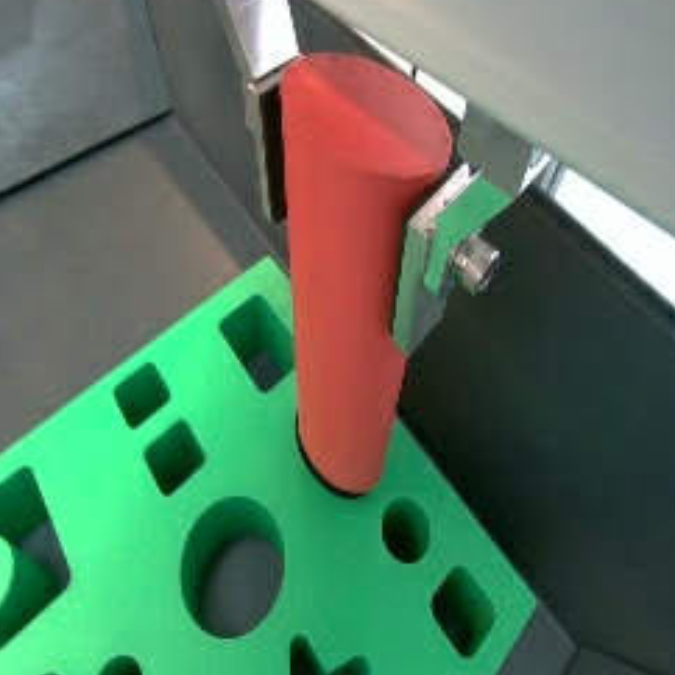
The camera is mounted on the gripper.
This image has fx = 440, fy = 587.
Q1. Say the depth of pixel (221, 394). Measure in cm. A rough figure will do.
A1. 26 cm

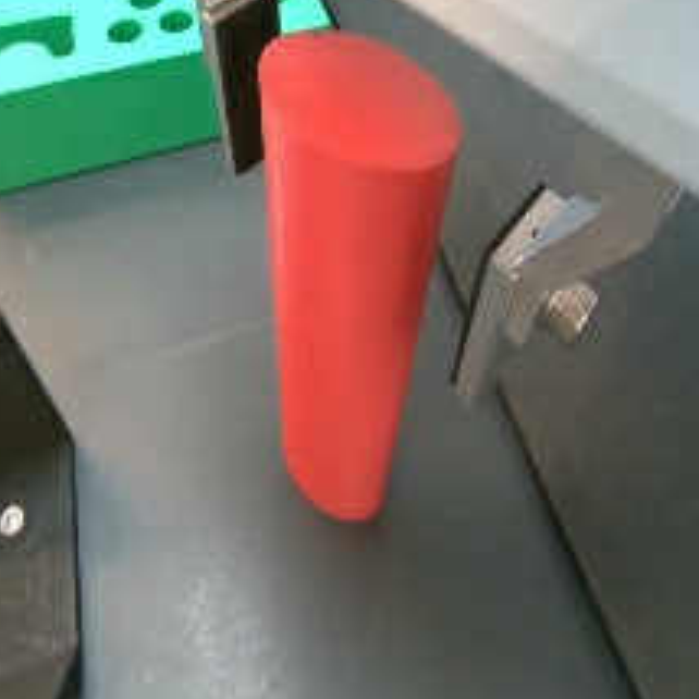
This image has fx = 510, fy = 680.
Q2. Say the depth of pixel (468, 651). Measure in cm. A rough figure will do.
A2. 21 cm

